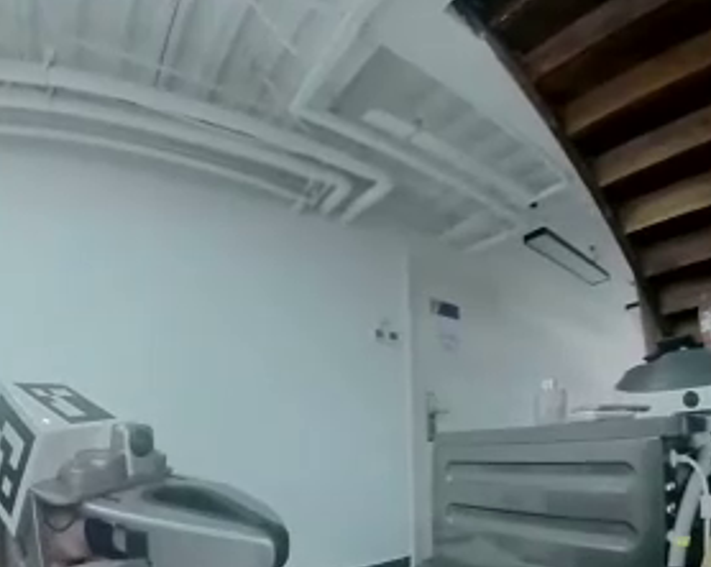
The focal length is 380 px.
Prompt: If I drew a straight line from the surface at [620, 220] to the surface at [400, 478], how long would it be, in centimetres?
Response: 194.6 centimetres

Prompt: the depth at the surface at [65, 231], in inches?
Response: 66.2 inches

